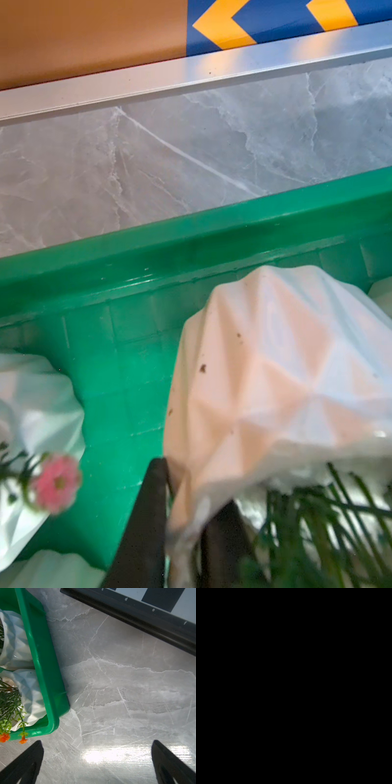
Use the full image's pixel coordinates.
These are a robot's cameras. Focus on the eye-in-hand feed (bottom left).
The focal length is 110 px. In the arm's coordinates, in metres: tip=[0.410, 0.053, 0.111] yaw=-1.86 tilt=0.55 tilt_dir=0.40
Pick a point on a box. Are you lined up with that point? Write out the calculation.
Box: at (45, 655)
Spot straight below the gripper: (118, 713)
Offset right in the image ≈ -0.116 m
Offset up in the image ≈ 0.090 m
Image right, in the arm's axes = (cos(yaw), sin(yaw)) = (cos(-1.86), sin(-1.86)) = (-0.285, -0.958)
Image up, in the arm's axes = (-sin(yaw), cos(yaw)) = (0.958, -0.285)
Move = offset right × image right + offset up × image up = -0.116 × (-0.285, -0.958) + 0.090 × (0.958, -0.285) = (0.119, 0.085) m
Target = tip + move = (0.410, 0.053) + (0.119, 0.085) = (0.529, 0.138) m
Length of the move = √(0.119² + 0.085²) = 0.146 m
Lined up (within 0.02 m)? 0.146 ≥ 0.02, so no
